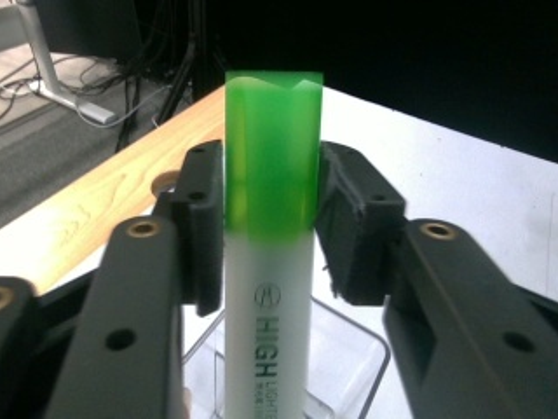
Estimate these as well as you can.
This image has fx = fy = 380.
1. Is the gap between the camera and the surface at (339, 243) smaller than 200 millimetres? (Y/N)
Y
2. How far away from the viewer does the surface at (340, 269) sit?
~91 millimetres
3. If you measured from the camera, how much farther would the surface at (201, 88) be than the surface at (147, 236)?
~1477 millimetres
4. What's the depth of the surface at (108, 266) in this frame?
~64 millimetres
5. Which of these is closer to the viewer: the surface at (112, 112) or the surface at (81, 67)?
the surface at (112, 112)
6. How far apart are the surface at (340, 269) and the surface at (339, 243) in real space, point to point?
~6 millimetres
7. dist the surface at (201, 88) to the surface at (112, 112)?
~434 millimetres
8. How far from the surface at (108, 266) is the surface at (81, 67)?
~2385 millimetres
